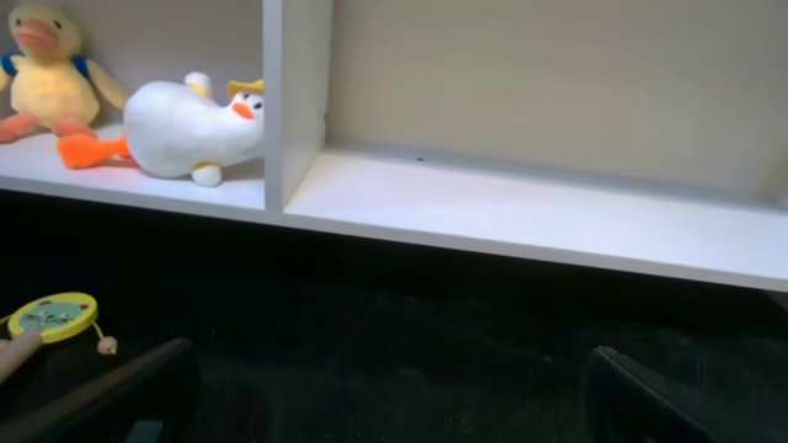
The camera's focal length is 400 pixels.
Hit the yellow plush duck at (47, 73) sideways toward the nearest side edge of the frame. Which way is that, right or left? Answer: left
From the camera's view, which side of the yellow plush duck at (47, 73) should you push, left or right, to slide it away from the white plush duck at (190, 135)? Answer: right
